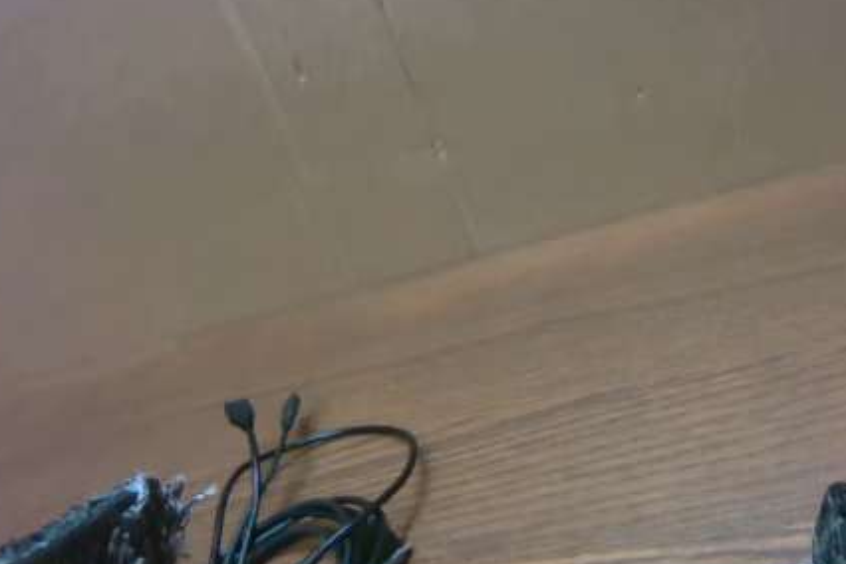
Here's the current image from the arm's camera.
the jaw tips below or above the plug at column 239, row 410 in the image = below
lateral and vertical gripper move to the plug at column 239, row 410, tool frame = 7 in to the left, 8 in down
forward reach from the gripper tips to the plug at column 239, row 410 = 12 in
